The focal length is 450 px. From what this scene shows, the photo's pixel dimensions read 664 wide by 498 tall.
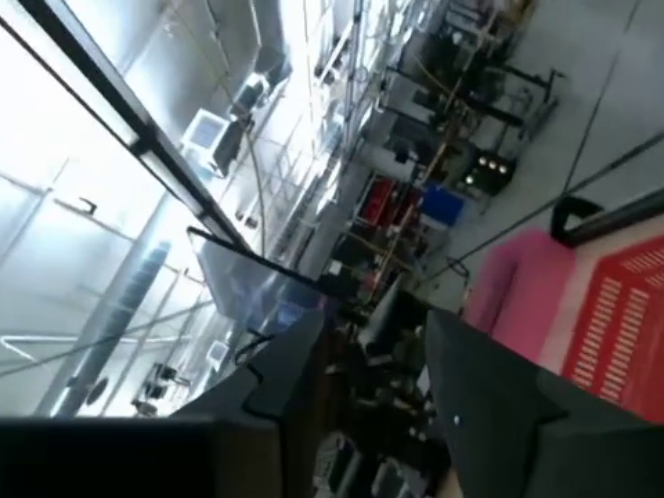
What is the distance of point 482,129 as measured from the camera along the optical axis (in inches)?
214.97

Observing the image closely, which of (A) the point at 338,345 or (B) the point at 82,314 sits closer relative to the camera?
(A) the point at 338,345

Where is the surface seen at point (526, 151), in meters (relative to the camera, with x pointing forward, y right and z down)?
(4.996, 2.174, -1.091)

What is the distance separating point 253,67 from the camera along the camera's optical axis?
400.9cm

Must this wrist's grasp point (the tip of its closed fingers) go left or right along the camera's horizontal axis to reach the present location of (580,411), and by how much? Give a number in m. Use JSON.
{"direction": "right", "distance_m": 0.022}

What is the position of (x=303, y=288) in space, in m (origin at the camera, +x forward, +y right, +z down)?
(1.172, -0.074, 0.103)

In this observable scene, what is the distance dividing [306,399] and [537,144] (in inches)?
205.11

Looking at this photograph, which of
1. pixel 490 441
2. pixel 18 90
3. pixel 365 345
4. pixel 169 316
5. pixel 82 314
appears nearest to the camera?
pixel 490 441

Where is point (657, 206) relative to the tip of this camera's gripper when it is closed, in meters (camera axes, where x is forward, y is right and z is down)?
(0.353, 0.329, -0.063)

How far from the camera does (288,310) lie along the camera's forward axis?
1.348 meters

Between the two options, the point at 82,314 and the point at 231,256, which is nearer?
the point at 231,256

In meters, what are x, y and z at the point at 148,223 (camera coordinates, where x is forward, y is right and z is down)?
(3.874, -1.581, -0.220)

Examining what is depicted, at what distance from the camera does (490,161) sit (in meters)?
5.218

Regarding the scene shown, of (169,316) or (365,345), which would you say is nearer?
(365,345)

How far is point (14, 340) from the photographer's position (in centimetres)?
315.9

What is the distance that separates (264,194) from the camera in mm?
4690

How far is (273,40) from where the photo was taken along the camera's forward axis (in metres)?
3.999

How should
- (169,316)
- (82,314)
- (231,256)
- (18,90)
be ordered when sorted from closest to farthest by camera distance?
(231,256) → (18,90) → (82,314) → (169,316)

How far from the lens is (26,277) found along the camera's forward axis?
2991 millimetres

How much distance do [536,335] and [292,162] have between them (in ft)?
14.300

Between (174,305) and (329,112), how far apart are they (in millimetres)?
2578

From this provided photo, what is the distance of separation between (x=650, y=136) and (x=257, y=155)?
127.30 inches

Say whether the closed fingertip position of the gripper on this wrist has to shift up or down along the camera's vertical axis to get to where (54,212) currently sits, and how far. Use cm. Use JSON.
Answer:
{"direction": "up", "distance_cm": 25.8}

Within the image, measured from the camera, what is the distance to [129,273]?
3.846m

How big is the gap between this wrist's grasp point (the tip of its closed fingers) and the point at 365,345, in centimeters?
49.1

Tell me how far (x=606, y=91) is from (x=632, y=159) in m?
1.225

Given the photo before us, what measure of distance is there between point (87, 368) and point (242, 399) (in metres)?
4.690
